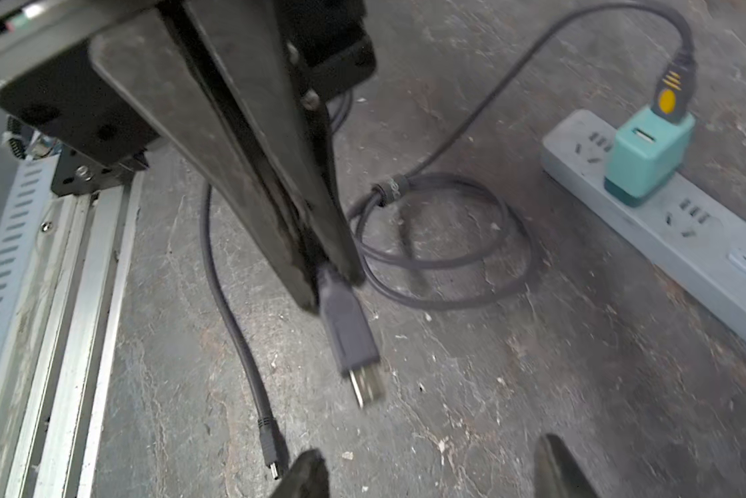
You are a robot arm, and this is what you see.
Suppose we store range-from-camera for the plug seen at <351, 328> and the teal charger seen at <647, 153>. Which gets the maximum of the two ranges, the plug seen at <351, 328> or the teal charger seen at <647, 153>?
A) the plug
B) the teal charger
B

Suppose the picture is drawn on a screen starting at its bottom row. Which shows up first, the teal charger seen at <647, 153> or the plug seen at <351, 328>?
A) the teal charger
B) the plug
B

If a gripper meant to grasp the leftmost of the teal charger seen at <647, 153> or the plug seen at <351, 328> in the image slipped onto the other one, which did it end up grasping?
A) the plug
B) the teal charger
B

A vertical partition drawn in the image halfway between the plug seen at <351, 328> and the teal charger seen at <647, 153> splits the picture in two. Which part holds the teal charger seen at <647, 153>: left or right?
A) left
B) right
B

Picture a shutter sliding up over the image from the bottom. Which gets covered first: the teal charger seen at <647, 153> or the plug seen at <351, 328>?
A) the plug
B) the teal charger
A

